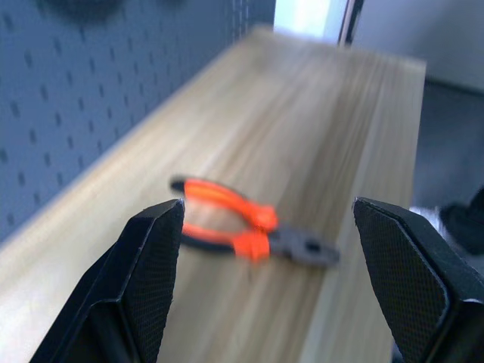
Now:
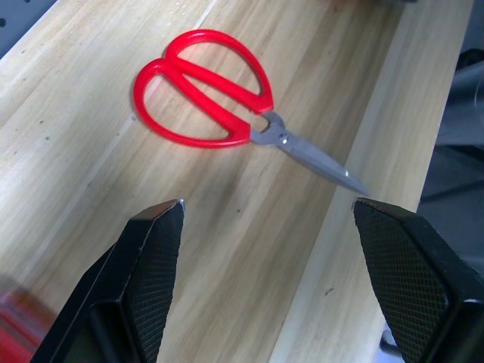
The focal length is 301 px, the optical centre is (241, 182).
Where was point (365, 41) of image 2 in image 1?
[283, 323]
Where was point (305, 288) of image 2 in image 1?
out of view
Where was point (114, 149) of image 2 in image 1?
out of view
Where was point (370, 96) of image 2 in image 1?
out of view
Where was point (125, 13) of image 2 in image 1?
[23, 303]
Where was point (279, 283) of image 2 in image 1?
out of view
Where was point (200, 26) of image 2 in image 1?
hidden
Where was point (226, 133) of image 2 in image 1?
out of view
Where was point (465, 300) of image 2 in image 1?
on the gripper
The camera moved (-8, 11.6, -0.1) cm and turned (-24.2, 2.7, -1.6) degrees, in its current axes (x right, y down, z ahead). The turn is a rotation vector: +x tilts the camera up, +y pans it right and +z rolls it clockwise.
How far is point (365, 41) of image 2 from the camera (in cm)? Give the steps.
In image 1: (283, 323)
Lens distortion: small
With the camera's turn undone = (283, 323) rotated by (24.2, -2.7, 1.6) degrees = (263, 187)
Shift in y = 187 - 41 = 146 px
Pixels from centre = 187 - 182 = 5 px
Depth = (focal length * move down - pixels from centre * move ahead) / shift = (301 * 11.6 - 5 * (-0.1)) / 146 = (3491.6 - (-0.5)) / 146 = 3492.1 / 146 = 23.9 cm
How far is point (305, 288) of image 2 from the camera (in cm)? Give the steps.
In image 1: out of view, so can't triangulate
Estimated depth ≈ 17.4 cm
